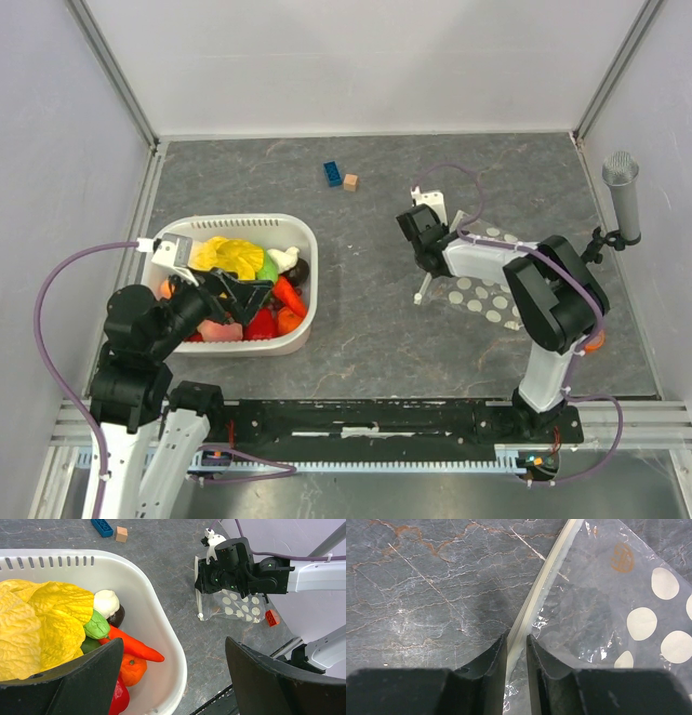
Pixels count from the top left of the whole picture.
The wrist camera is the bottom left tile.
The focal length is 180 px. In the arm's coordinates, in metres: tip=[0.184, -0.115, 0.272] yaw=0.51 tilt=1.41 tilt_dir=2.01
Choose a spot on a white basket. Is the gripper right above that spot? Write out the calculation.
White basket: at (138, 588)
Spot straight below the gripper: (116, 684)
Offset right in the picture ≈ -0.005 m (measured parallel to the ground, though from here the point appears right of the landing spot)
Offset up in the picture ≈ 0.154 m
Picture right, in the arm's axes = (cos(yaw), sin(yaw)) = (cos(0.51), sin(0.51)) = (0.873, 0.488)
Picture up, in the arm's axes = (-sin(yaw), cos(yaw)) = (-0.488, 0.873)
Move = offset right × picture right + offset up × picture up = -0.005 × (0.873, 0.488) + 0.154 × (-0.488, 0.873) = (-0.080, 0.132) m
New position = tip + move = (0.184, -0.115) + (-0.080, 0.132) = (0.104, 0.017) m
Length of the move = √((-0.080)² + 0.132²) = 0.154 m
Lined up (within 0.02 m)? 0.154 ≥ 0.02, so no
